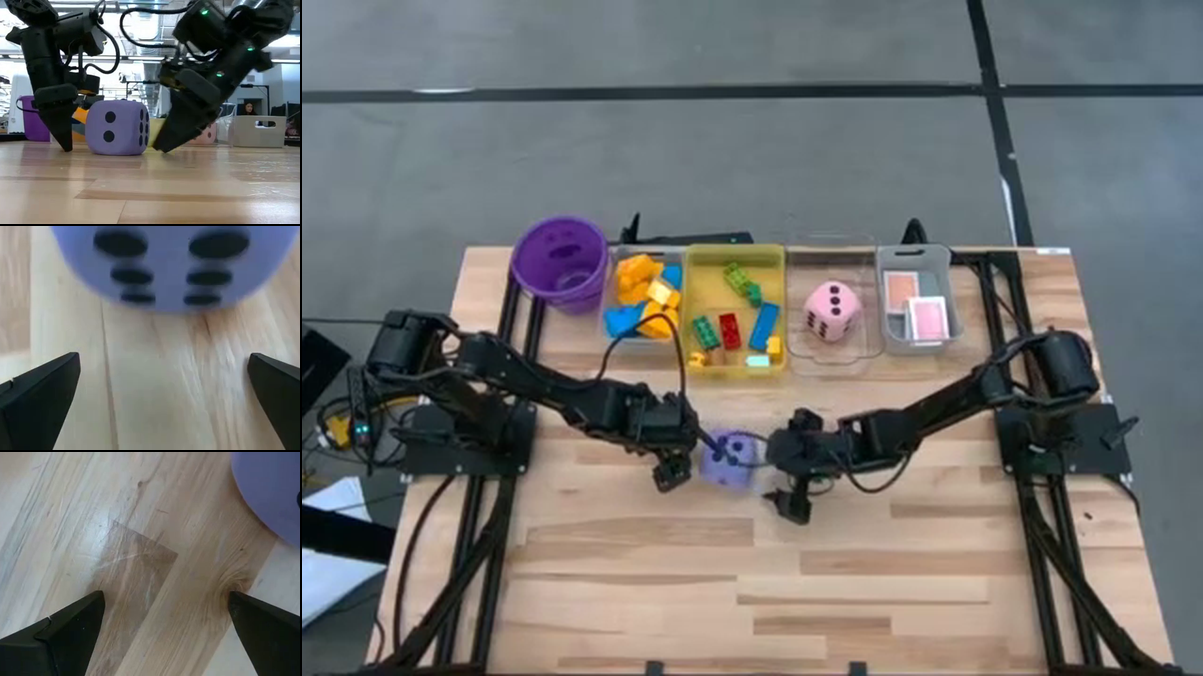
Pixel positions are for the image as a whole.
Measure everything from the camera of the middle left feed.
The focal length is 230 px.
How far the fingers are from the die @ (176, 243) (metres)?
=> Looks like 0.060 m.
